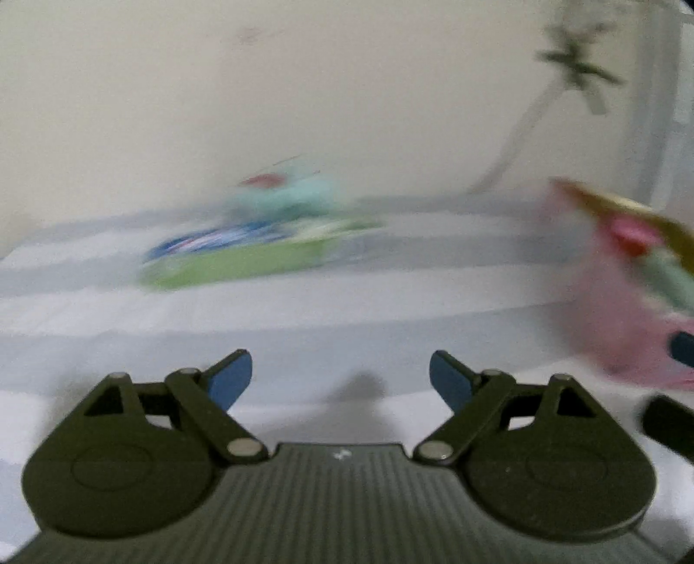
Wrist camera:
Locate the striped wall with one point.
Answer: Not found
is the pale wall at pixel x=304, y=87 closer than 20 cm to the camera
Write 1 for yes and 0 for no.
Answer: 0
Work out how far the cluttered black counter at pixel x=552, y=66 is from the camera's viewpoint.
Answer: Not in view
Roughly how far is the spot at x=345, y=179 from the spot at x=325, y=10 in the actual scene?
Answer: 22.4 cm
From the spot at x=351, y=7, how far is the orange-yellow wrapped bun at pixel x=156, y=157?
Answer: No orange-yellow wrapped bun in this image
